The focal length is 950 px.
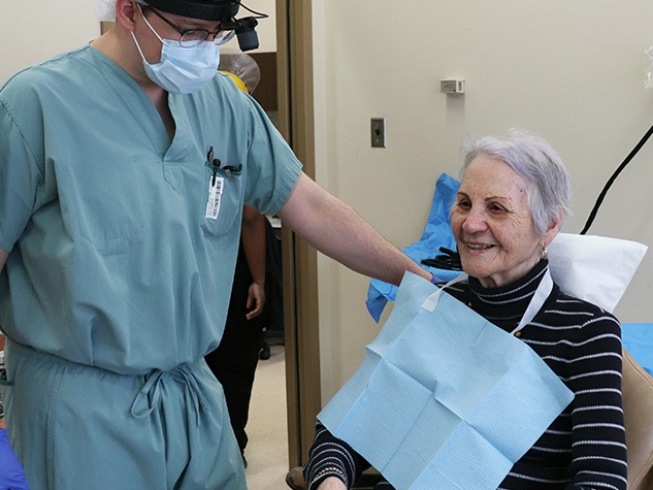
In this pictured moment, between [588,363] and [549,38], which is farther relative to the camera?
[549,38]

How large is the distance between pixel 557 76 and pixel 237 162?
1717 millimetres

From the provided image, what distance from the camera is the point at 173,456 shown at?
162 centimetres

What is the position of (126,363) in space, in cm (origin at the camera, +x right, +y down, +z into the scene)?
(-33, 19, 154)

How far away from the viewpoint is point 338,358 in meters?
3.81

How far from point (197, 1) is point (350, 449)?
82cm

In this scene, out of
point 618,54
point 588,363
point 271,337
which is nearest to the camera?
point 588,363

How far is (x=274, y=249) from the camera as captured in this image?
468cm

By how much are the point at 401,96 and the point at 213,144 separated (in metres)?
1.91

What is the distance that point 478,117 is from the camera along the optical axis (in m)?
3.35

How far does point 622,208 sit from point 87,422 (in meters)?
2.07

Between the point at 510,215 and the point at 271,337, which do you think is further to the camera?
the point at 271,337

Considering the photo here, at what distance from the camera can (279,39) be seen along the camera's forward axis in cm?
361

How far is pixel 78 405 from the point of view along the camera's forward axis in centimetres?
155

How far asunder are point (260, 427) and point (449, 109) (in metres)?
1.71

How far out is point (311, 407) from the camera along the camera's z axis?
12.2 feet

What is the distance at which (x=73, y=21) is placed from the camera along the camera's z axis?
278 centimetres

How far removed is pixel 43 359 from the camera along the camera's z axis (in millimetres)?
1590

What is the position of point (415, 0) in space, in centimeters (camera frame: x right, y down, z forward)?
(32, -88, 344)

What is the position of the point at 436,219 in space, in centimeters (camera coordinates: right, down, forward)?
(39, -9, 339)

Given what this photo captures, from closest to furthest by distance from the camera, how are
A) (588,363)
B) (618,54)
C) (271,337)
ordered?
(588,363) → (618,54) → (271,337)

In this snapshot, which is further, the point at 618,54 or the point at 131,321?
the point at 618,54

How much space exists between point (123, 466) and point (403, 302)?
1.88 feet
